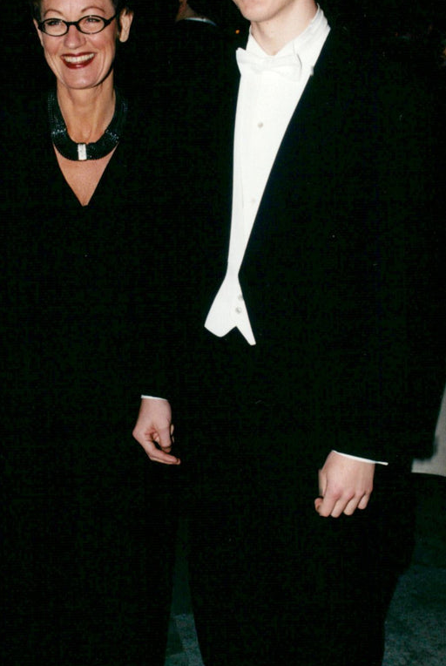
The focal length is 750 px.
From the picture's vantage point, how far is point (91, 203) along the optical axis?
1.49 meters

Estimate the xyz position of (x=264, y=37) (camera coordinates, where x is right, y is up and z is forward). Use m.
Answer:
(0.07, 0.53, 1.34)

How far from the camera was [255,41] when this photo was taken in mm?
1359

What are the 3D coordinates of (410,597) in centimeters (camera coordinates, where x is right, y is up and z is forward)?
(62, -88, 256)

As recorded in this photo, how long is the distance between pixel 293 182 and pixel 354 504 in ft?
1.90

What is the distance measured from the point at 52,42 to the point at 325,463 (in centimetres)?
98

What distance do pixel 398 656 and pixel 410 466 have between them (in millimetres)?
605

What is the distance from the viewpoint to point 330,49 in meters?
1.31

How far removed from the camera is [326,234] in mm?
1316

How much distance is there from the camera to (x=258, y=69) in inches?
52.7

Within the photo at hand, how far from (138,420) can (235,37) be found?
2027 mm

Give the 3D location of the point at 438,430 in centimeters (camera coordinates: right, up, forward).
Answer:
(62, -28, 219)

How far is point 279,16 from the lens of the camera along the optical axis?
1.31 metres

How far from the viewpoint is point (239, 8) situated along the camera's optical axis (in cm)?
136

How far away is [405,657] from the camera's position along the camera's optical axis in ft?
7.41

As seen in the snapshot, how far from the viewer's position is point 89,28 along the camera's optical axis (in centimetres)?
148
